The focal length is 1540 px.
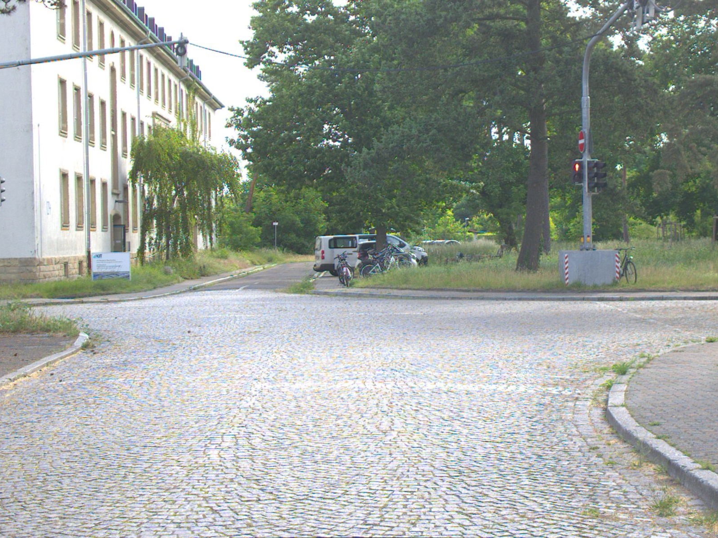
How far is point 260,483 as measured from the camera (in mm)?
9731

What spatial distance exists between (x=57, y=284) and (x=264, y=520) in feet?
140

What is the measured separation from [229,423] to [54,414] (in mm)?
2107

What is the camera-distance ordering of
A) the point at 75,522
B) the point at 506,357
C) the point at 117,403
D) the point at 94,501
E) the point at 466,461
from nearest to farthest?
the point at 75,522 < the point at 94,501 < the point at 466,461 < the point at 117,403 < the point at 506,357

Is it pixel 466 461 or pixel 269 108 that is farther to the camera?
pixel 269 108

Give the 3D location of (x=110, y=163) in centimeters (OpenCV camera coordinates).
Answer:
(-1041, -438, 6435)

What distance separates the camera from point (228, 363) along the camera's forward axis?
19187mm

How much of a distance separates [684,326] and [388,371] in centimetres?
1018

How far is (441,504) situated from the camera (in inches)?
355

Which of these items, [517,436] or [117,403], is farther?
[117,403]

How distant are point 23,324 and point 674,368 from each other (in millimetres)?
11225

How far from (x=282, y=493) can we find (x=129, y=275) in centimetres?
4339

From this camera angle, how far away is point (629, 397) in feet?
47.0

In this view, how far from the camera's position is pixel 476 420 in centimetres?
1310

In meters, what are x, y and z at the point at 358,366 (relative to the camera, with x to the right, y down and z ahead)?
(0.00, 1.15, 18.18)

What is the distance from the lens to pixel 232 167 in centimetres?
7131

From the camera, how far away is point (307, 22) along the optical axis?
62359 millimetres

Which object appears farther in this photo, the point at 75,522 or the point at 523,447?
the point at 523,447

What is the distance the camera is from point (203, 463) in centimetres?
1056

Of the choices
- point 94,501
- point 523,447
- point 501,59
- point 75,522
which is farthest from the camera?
point 501,59

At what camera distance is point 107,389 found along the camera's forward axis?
1652 cm

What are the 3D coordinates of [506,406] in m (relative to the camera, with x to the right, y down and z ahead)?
(1.38, 1.27, 14.32)

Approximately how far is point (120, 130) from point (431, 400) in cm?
5399
